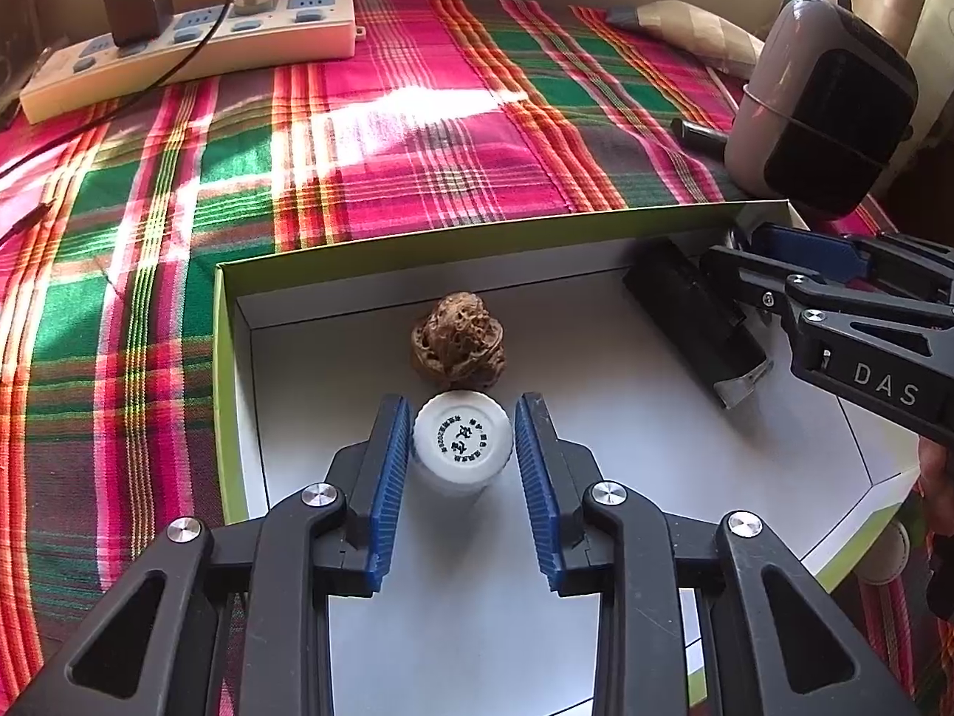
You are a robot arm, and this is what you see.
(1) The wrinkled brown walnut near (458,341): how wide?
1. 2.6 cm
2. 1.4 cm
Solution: 1.
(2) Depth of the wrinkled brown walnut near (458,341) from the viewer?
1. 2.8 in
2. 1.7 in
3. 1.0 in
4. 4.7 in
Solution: 4.
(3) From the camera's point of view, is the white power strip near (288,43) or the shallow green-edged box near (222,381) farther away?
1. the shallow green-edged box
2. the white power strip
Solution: 2.
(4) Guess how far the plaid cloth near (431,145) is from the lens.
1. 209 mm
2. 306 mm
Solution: 1.
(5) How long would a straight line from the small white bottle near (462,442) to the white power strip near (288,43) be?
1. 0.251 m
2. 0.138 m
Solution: 1.
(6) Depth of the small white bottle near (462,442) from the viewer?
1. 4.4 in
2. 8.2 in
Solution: 1.
